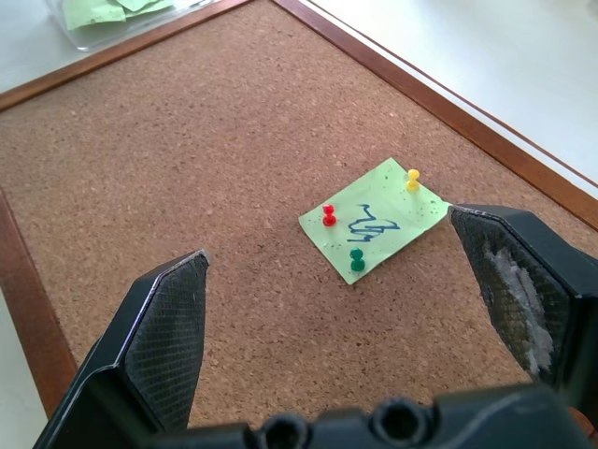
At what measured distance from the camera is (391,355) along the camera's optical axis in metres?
0.185

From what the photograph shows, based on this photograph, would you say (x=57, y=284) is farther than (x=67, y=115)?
No

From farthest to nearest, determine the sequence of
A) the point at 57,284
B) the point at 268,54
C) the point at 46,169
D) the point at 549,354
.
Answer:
the point at 268,54 > the point at 46,169 > the point at 57,284 > the point at 549,354

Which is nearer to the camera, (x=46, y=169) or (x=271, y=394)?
(x=271, y=394)

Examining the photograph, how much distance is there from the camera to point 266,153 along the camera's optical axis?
0.819 feet

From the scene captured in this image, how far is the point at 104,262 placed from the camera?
0.690ft

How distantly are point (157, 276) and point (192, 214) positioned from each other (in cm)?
15.1

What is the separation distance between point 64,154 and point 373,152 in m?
0.212

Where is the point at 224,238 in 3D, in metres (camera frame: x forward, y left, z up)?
(0.218, 0.041, -0.008)

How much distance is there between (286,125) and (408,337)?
0.528 ft

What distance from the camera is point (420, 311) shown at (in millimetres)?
197

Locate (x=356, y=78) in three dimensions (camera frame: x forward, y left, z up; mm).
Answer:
(289, -49, 115)

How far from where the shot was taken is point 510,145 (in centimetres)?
25.6

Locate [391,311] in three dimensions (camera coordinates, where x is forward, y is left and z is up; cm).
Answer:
(19.7, -5.2, -4.6)

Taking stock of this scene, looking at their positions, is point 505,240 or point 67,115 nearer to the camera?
point 505,240

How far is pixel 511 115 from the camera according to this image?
0.938ft

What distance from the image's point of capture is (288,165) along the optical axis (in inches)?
9.63

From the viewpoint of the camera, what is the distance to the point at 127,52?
30.3cm

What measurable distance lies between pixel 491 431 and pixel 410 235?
0.185 meters

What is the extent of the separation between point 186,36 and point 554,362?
347 mm

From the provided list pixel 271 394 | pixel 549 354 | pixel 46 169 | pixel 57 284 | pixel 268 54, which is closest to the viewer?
pixel 549 354

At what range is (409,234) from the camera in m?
0.219

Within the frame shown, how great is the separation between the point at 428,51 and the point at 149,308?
13.60 inches
